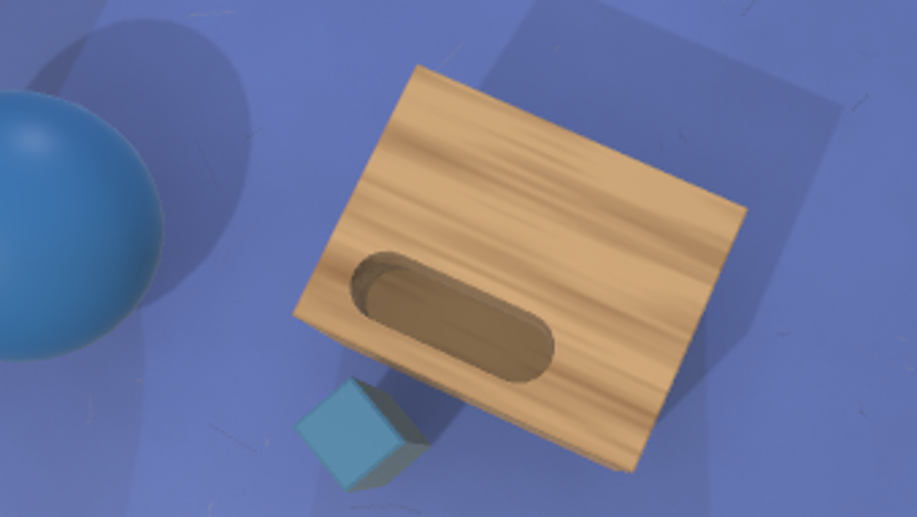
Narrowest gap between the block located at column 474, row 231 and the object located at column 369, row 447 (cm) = 0.7
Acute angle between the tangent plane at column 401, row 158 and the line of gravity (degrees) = 90
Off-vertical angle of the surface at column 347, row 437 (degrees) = 90
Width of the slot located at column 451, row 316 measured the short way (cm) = 1.6
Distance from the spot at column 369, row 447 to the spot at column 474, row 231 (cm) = 5.2
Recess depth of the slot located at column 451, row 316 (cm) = 2.2
